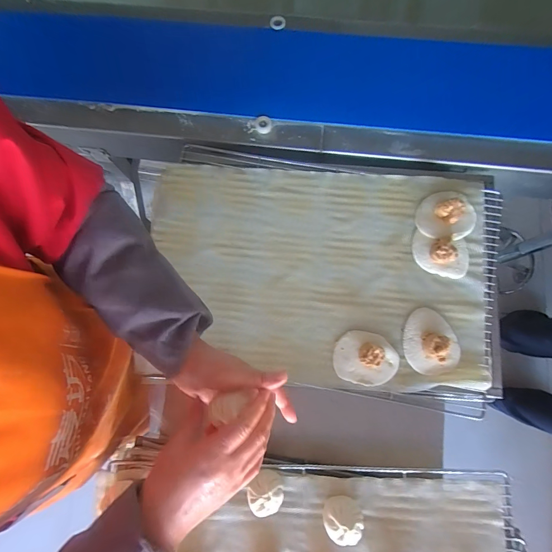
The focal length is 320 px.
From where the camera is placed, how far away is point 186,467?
0.30 metres

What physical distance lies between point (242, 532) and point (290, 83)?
957 mm

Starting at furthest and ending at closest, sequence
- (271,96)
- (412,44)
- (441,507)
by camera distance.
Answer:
(271,96) → (412,44) → (441,507)

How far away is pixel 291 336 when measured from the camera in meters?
0.55

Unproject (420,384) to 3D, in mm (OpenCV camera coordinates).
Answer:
(238, 177, 524)

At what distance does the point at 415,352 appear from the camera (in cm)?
53.3

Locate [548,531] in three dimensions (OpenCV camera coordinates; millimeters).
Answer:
(1076, 1007, 1260)

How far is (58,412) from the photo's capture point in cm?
27.7

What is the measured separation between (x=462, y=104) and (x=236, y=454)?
2.908 ft

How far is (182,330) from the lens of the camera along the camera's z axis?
0.35 metres

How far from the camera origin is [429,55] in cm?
68.6

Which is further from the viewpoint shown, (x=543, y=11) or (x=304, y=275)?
(x=543, y=11)

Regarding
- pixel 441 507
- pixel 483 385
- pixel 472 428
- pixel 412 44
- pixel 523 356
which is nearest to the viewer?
pixel 441 507

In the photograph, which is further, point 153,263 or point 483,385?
point 483,385

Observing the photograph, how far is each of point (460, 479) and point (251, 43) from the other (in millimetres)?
917

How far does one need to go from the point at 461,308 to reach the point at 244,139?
0.50 m

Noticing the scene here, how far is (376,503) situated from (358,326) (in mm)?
261

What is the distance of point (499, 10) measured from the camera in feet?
3.03

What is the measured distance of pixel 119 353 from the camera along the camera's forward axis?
45.2 centimetres

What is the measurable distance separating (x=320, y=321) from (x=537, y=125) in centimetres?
68.8

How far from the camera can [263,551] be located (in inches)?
18.11

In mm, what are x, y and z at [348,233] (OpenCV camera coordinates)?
(131, -77, 577)

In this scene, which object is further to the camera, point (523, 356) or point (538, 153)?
point (523, 356)
